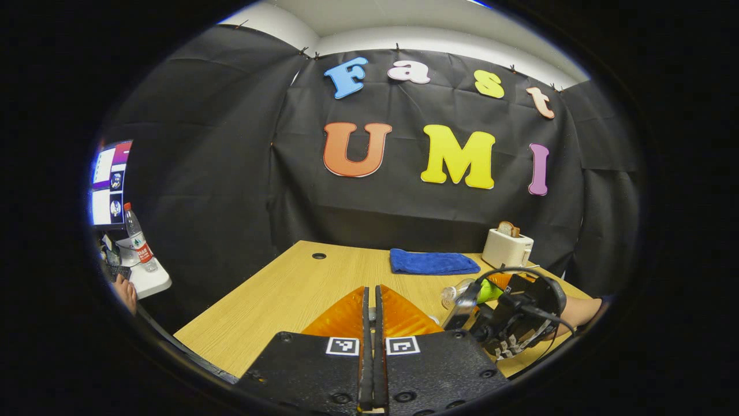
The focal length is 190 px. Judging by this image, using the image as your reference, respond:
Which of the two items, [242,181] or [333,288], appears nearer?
[333,288]

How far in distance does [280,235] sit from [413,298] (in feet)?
2.17

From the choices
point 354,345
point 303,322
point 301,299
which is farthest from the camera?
point 301,299

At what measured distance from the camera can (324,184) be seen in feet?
2.48

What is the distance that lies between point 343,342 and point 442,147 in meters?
0.79

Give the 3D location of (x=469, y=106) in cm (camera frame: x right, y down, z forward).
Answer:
(46.5, -57.1, 63.5)

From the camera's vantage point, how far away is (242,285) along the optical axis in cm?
34.3

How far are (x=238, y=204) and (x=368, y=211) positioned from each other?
547 mm

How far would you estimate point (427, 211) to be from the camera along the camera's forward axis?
70.7cm

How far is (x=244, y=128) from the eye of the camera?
55.9 centimetres

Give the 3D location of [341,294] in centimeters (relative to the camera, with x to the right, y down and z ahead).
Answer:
(-7.0, 22.3, 40.3)

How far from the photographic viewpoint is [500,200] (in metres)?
0.65

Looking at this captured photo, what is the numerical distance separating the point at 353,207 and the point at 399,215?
0.19m

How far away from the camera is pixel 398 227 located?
73.1 centimetres

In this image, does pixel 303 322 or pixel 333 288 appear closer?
pixel 303 322

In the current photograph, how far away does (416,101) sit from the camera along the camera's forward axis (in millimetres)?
681

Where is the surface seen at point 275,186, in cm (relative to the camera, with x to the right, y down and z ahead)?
(-43.5, -14.2, 75.8)

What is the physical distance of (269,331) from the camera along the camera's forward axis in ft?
0.73

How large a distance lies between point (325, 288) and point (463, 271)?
0.45m

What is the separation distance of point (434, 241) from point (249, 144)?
0.91 metres

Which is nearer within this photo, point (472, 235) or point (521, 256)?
point (521, 256)

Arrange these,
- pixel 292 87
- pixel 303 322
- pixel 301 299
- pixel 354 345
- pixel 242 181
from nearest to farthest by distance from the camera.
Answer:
pixel 354 345, pixel 303 322, pixel 301 299, pixel 242 181, pixel 292 87

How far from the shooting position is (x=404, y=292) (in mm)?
438
